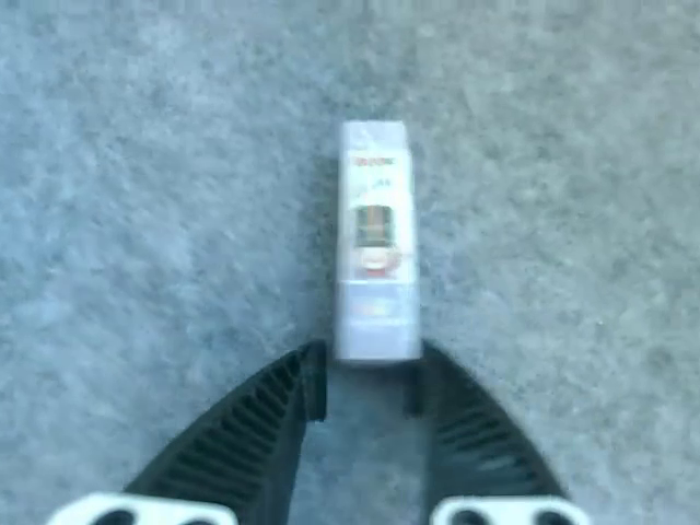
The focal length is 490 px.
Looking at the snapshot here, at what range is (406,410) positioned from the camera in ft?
0.435

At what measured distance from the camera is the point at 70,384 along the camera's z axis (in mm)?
126

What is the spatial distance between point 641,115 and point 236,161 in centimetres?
12.2

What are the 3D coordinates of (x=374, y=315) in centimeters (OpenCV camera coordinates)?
(0.3, 1.3, 12.0)

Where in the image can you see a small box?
(375, 241)

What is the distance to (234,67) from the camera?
150mm

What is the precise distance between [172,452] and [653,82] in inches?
6.55

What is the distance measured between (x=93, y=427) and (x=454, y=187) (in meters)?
0.114

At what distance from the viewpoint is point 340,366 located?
135 millimetres

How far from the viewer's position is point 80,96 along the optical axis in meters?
0.145

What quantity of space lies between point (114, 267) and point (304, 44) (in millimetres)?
87

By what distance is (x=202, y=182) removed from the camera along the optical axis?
0.463 feet

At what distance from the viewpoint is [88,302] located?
131 mm

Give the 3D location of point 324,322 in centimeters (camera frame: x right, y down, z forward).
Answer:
(-1.1, 1.6, 13.4)

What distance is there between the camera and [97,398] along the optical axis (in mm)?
126
